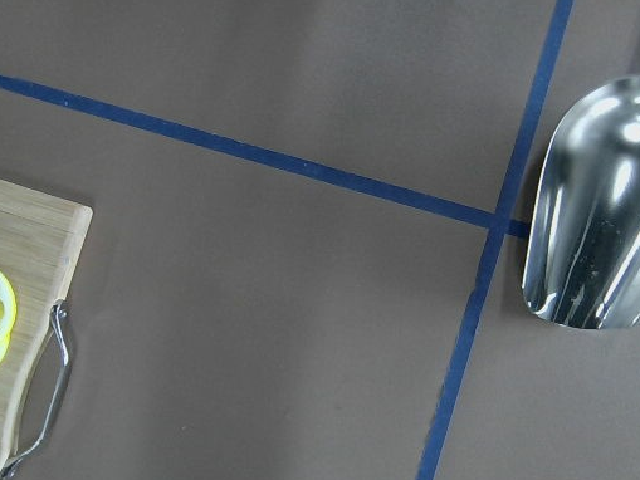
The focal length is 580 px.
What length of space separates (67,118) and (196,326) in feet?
0.525

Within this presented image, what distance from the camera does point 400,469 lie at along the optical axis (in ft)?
1.180

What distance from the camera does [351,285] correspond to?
1.201ft

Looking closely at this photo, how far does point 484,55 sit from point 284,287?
193 mm

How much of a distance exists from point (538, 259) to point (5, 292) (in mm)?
322

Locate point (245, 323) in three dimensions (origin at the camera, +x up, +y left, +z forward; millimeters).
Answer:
(-53, 47, 366)

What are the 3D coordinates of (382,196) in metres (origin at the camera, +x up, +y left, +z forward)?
(0.027, -0.040, 0.369)

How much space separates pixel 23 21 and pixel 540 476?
0.440 meters

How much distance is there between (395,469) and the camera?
360mm

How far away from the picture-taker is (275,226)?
36.9 cm

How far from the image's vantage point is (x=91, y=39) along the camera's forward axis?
14.84 inches

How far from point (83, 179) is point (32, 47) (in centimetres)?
9.6

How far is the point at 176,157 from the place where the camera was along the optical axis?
1.221 ft

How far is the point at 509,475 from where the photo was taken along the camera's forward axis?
14.12 inches

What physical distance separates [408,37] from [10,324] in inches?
12.01

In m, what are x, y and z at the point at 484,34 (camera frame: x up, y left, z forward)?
(0.130, -0.104, 0.373)

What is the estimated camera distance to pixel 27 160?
37.3cm

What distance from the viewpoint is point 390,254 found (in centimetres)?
36.7
